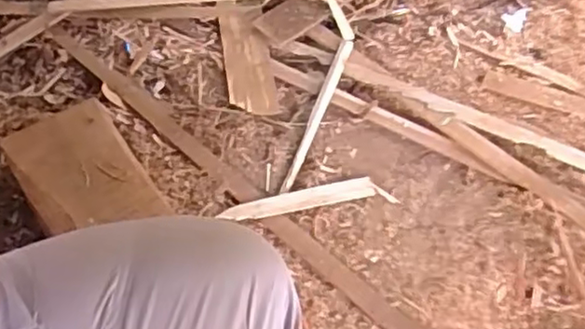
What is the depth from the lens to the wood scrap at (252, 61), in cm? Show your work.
Edges: (240, 7), (255, 116)
Physical size across the view ≈ 13.8 cm
Size in pixels = √((255 − 240)² + (116 − 7)²) = 110 px
Focal length ≈ 670 px
Depth = focal length × physical size / size in pixels = 670 × 13.8 / 110 = 84.1 cm
